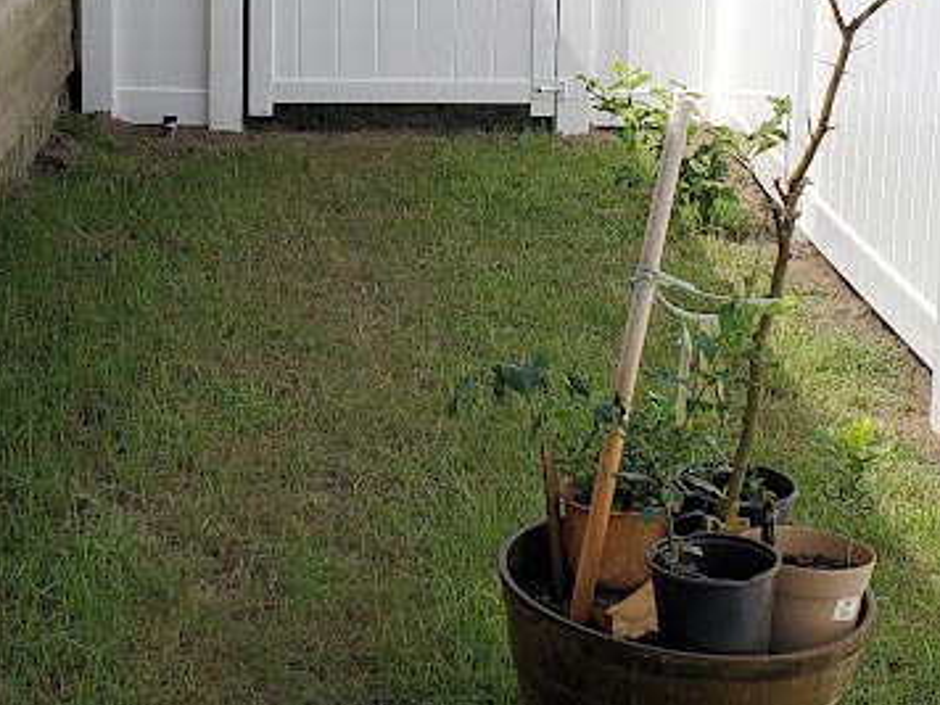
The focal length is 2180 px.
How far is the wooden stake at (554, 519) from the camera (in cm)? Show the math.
Opposite edges: (547, 445), (566, 591)
Real size ≈ 21.3 cm
Size in pixels = √((566 - 547)² + (591 - 445)²) = 147 px
Distance = focal length · real size / size in pixels = 2180 · 21.3 / 147 = 315.9 cm
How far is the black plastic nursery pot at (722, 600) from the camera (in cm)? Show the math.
Opposite edges: (649, 571), (778, 571)
Real size ≈ 17.3 cm
Size in pixels = 778 - 649 = 129 px
Distance = focal length · real size / size in pixels = 2180 · 17.3 / 129 = 292.4 cm
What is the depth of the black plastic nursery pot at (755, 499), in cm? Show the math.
Opposite edges: (677, 488), (796, 491)
Real size ≈ 18.1 cm
Size in pixels = √((796 - 677)² + (491 - 488)²) = 119 px
Distance = focal length · real size / size in pixels = 2180 · 18.1 / 119 = 331.6 cm
